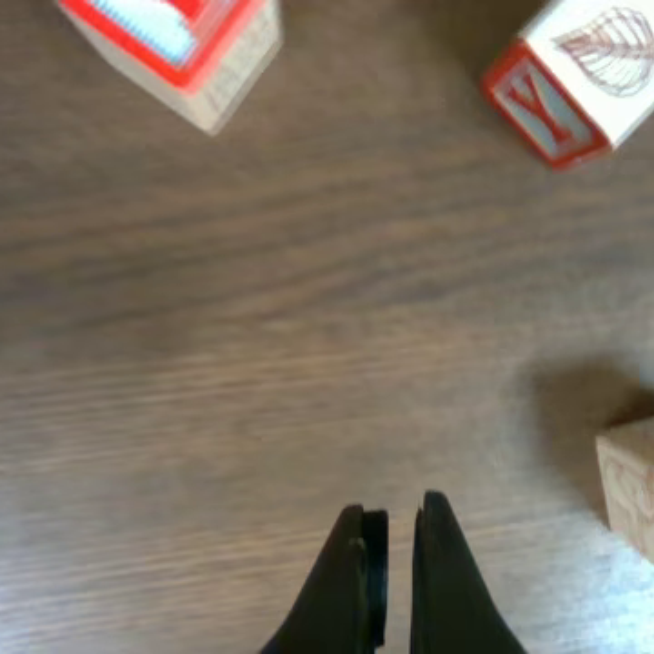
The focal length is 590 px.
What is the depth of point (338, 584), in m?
0.07
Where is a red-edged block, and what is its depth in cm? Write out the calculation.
Pixel: (525, 91)
Endpoints: (498, 61), (584, 159)
Apparent size = √((584 - 498)² + (159 - 61)²) = 130 px
Real size ≈ 3.1 cm
Depth = focal length · real size / apparent size = 590 · 3.1 / 130 = 14.1 cm
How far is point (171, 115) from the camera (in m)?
0.14
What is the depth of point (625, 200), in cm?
15.9
